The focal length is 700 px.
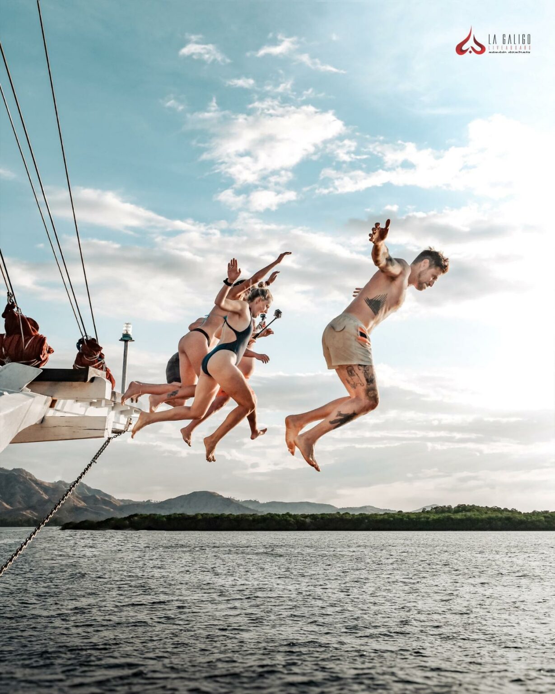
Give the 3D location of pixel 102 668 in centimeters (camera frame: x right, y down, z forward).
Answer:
(-463, 849, 1856)

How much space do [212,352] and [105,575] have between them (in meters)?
53.2

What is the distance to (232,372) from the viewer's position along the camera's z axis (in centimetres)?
781

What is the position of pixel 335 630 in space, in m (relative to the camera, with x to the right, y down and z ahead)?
(2.27, 11.10, 27.55)

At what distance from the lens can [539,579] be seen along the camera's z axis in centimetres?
6166

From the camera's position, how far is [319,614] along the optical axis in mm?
33219

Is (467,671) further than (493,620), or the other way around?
(493,620)

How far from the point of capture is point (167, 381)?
9766mm

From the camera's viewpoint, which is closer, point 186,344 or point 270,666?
point 186,344

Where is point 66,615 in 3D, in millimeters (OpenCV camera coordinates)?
(-9491, 12036, 31531)

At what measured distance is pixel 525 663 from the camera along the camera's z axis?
21922 millimetres

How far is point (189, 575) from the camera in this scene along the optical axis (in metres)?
55.8

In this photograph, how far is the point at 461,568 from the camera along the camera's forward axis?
243 feet

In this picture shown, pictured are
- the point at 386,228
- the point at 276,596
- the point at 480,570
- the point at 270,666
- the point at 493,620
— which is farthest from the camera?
the point at 480,570

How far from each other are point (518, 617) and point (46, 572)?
4053cm

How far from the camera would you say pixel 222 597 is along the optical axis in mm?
40031

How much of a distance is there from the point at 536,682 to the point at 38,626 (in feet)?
61.4

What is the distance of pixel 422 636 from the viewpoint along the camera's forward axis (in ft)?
88.5

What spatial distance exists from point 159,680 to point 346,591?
31162 millimetres

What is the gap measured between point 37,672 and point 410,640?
539 inches

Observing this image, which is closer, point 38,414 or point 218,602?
point 38,414

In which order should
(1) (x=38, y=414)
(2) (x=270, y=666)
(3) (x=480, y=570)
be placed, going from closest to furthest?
(1) (x=38, y=414) → (2) (x=270, y=666) → (3) (x=480, y=570)

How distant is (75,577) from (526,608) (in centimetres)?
3357
